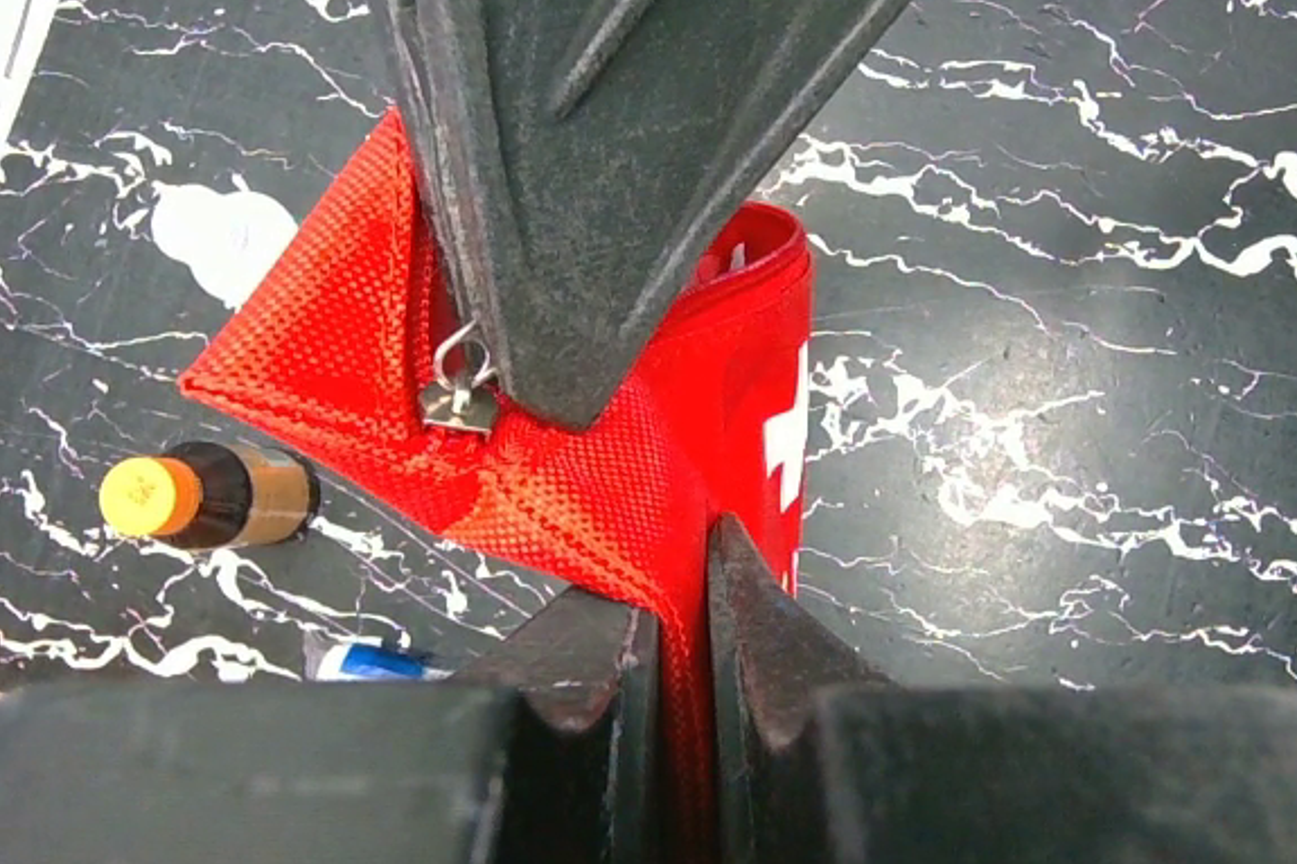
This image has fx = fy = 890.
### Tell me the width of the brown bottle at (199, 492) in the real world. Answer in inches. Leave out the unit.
1.6

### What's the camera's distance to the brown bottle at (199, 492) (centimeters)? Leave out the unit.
33.0

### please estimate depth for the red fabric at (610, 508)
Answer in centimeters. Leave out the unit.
10.4

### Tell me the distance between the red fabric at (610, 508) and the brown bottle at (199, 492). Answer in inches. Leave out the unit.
11.3

